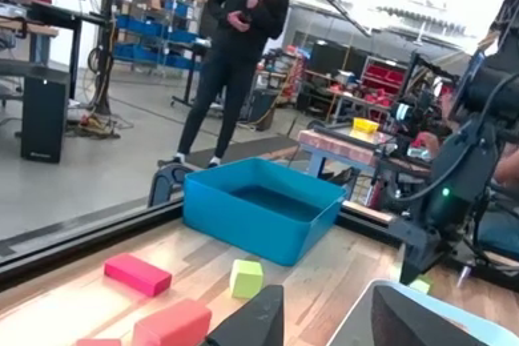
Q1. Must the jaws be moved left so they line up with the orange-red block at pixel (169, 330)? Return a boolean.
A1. True

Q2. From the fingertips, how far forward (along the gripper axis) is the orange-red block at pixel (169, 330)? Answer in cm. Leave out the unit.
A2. 19.5

